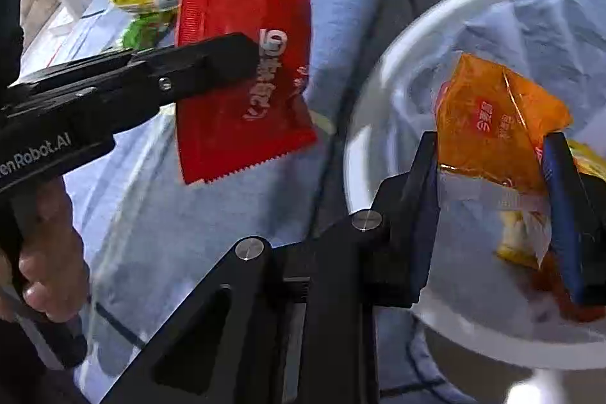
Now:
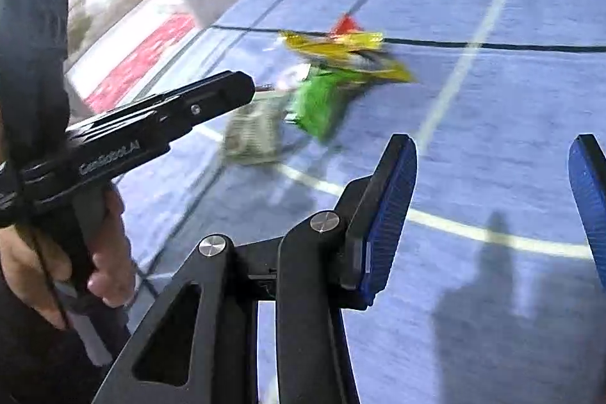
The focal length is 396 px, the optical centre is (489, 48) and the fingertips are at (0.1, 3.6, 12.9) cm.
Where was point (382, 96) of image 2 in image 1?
[180, 29]
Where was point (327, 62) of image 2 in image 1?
[141, 10]
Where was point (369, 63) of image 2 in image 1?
[167, 2]
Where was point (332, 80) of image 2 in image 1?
[142, 23]
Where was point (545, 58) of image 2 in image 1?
out of view
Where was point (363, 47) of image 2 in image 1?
out of view
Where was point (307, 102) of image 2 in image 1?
[128, 46]
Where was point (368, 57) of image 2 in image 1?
out of view
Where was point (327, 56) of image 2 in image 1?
[139, 5]
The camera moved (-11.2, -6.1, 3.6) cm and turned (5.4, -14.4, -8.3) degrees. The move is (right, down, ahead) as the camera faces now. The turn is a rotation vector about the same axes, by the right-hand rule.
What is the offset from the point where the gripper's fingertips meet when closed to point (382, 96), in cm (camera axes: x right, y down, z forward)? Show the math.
In image 1: (180, 29)
Lens distortion: too large to triangulate
Estimated depth ≈ 30.4 cm
Right of the camera ≈ -8.5 cm
Down from the camera ≈ 3.8 cm
From the fingertips = (right, down, depth) − fingertips = (-8.5, 3.8, 30.4) − (0.1, 3.6, 12.9) = (-8.6, 0.2, 17.5) cm
Between the fingers? no
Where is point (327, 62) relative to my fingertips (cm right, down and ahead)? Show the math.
In image 1: (141, 10)
Lens distortion: too large to triangulate
Estimated depth ≈ 30.1 cm
Right of the camera ≈ -13.1 cm
Down from the camera ≈ 1.1 cm
From the fingertips = (right, down, depth) − fingertips = (-13.1, 1.1, 30.1) − (0.1, 3.6, 12.9) = (-13.2, -2.5, 17.2) cm
Between the fingers? no
